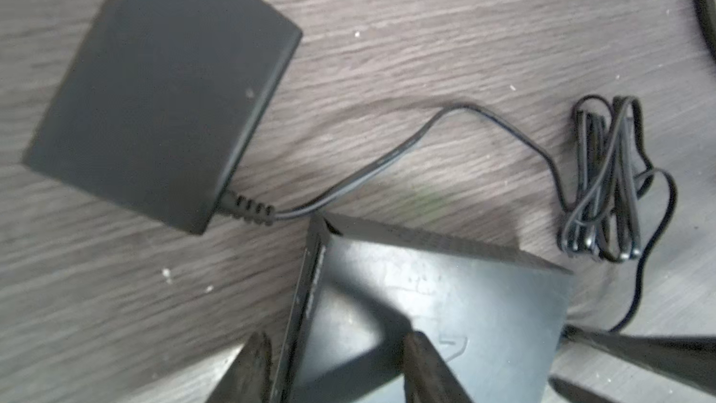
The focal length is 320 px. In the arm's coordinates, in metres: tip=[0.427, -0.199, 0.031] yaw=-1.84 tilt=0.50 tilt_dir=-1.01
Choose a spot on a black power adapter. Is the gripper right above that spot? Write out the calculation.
Black power adapter: at (186, 51)
Where the gripper would land: (330, 355)
Error right in the picture: about -0.034 m
Error up in the picture: about 0.076 m
Picture right, in the arm's axes = (cos(yaw), sin(yaw)) = (cos(-1.84), sin(-1.84)) = (-0.266, -0.964)
Picture up, in the arm's axes = (-sin(yaw), cos(yaw)) = (0.964, -0.266)
Move = error right * picture right + error up * picture up = -0.034 * (-0.266, -0.964) + 0.076 * (0.964, -0.266) = (0.082, 0.013) m
Target = tip + move = (0.427, -0.199) + (0.082, 0.013) = (0.509, -0.186) m
Distance to move = sqrt(0.082^2 + 0.013^2) = 0.083 m
Lined up (within 0.02 m)? 0.083 >= 0.02, so no
